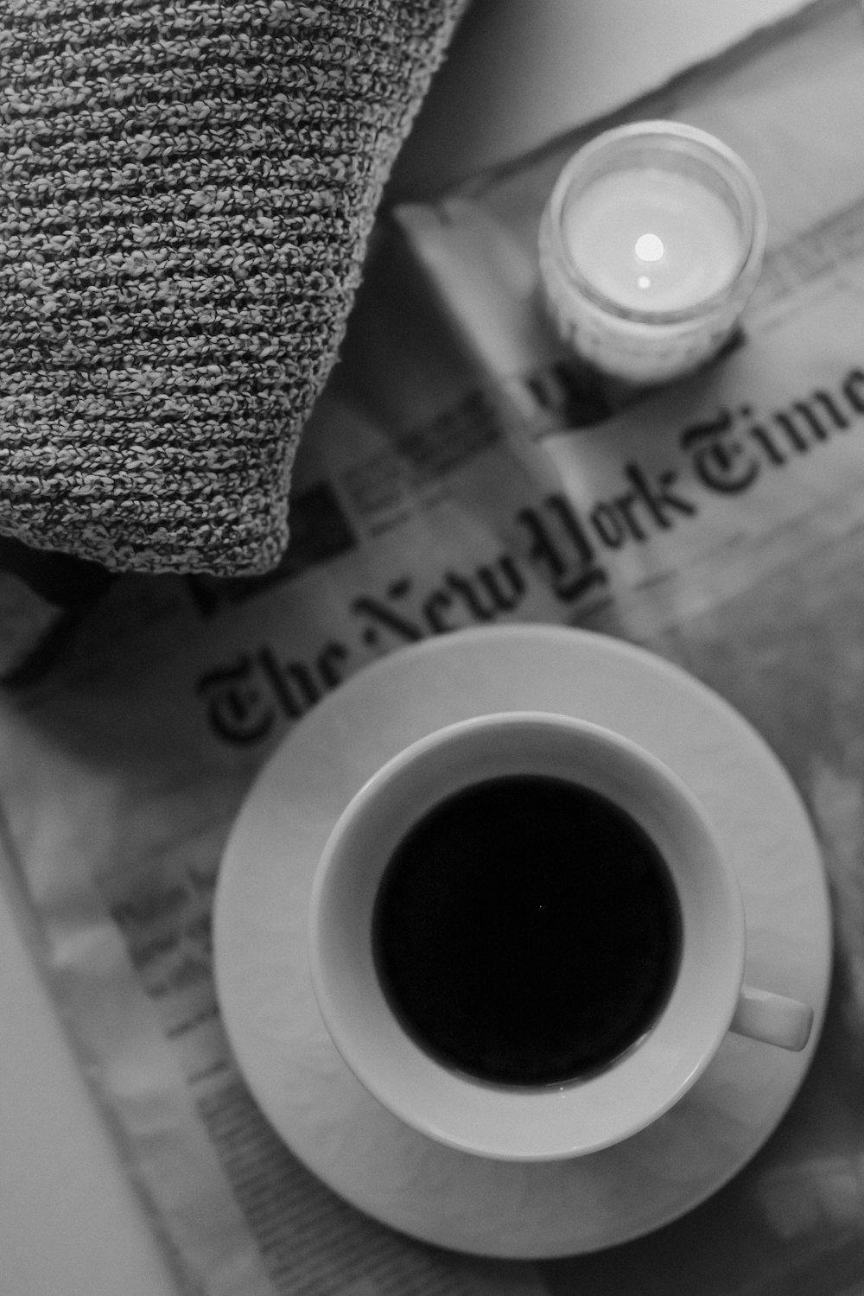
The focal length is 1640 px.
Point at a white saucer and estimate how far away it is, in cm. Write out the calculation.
Position in the image: (302, 1036)
Edge pixels: (467, 1248), (561, 632)
Span in pixels = sqrt((561 - 467)**2 + (1248 - 632)**2) = 623 px
Real span ~ 15.2 cm
Depth = focal length * real span / span in pixels = 1640 * 15.2 / 623 = 40.0 cm
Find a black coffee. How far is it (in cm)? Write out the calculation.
Position in the image: (526, 930)
Edge pixels: (521, 778), (531, 1083)
Span in pixels = sqrt((531 - 521)**2 + (1083 - 778)**2) = 305 px
Real span ~ 7.4 cm
Depth = focal length * real span / span in pixels = 1640 * 7.4 / 305 = 39.8 cm
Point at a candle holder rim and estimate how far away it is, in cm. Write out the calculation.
Position in the image: (659, 134)
Edge pixels: (553, 188), (763, 248)
Span in pixels = sqrt((763 - 553)**2 + (248 - 188)**2) = 218 px
Real span ~ 5.6 cm
Depth = focal length * real span / span in pixels = 1640 * 5.6 / 218 = 42.1 cm
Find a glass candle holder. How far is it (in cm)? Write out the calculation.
Position in the image: (651, 250)
Edge pixels: (623, 378), (677, 123)
Span in pixels = sqrt((677 - 623)**2 + (378 - 123)**2) = 261 px
Real span ~ 6.8 cm
Depth = focal length * real span / span in pixels = 1640 * 6.8 / 261 = 42.7 cm
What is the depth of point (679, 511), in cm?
44.1
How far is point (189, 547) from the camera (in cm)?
36.5
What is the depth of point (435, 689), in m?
0.405
